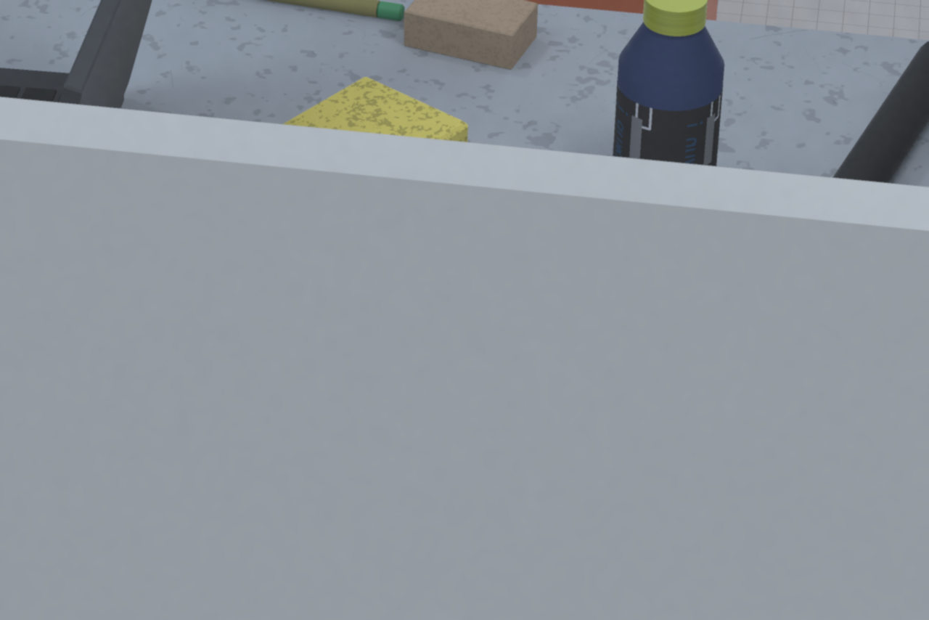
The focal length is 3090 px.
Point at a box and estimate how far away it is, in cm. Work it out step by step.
Position in the image: (472, 29)
Edge pixels: (403, 34), (536, 34)
Apparent size = 536 - 403 = 133 px
Real size ≈ 7.1 cm
Depth = focal length * real size / apparent size = 3090 * 7.1 / 133 = 165.0 cm
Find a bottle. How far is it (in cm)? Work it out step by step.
Position in the image: (670, 87)
Edge pixels: (618, 76), (722, 84)
Apparent size = sqrt((722 - 618)^2 + (84 - 76)^2) = 104 px
Real size ≈ 5.0 cm
Depth = focal length * real size / apparent size = 3090 * 5.0 / 104 = 148.6 cm
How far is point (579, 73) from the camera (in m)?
1.635
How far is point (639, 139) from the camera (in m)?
1.486
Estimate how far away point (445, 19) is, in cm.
163.5
